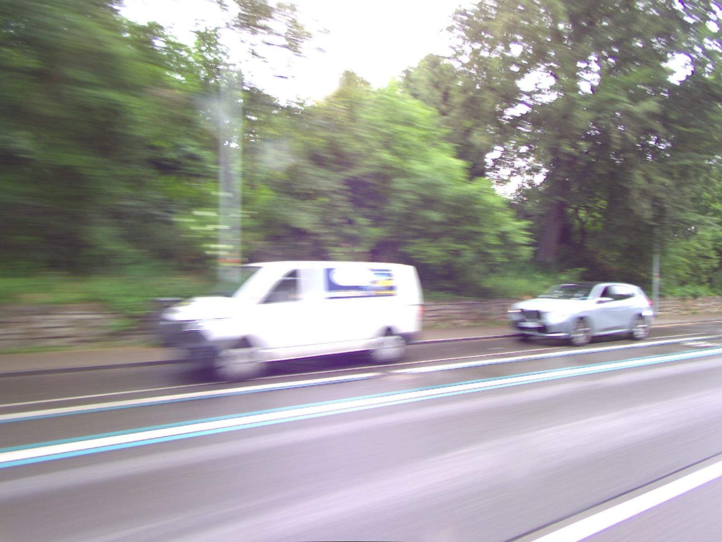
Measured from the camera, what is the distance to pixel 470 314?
15672 millimetres

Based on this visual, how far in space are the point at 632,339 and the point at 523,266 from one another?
27.0ft

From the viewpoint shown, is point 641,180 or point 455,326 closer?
point 455,326

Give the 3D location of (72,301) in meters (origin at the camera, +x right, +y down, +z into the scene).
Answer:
(-6.25, 0.63, 9.54)

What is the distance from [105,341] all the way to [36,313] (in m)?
1.45

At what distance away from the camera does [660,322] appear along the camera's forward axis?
17.5 metres

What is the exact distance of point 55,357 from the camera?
8085 mm

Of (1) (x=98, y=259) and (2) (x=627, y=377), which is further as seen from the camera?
(1) (x=98, y=259)

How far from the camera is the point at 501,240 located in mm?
16115

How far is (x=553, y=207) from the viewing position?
21643 mm

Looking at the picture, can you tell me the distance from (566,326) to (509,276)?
729 cm

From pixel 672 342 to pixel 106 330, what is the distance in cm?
1377

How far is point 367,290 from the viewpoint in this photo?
8677 millimetres

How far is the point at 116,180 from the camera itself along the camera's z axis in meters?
10.3

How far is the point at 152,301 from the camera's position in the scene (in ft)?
32.5

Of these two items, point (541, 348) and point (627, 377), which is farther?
point (541, 348)

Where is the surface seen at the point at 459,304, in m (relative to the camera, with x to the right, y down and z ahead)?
(3.40, 1.12, 15.45)

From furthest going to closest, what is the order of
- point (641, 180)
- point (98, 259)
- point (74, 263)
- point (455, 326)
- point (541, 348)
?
1. point (641, 180)
2. point (455, 326)
3. point (98, 259)
4. point (74, 263)
5. point (541, 348)

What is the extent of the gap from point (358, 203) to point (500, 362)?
26.1 ft

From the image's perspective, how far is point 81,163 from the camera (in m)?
9.53

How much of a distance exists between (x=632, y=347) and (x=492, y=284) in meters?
6.33

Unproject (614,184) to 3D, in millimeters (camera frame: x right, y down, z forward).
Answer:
(11277, -3670, 20006)

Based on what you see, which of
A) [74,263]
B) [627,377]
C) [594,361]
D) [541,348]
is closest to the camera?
[627,377]
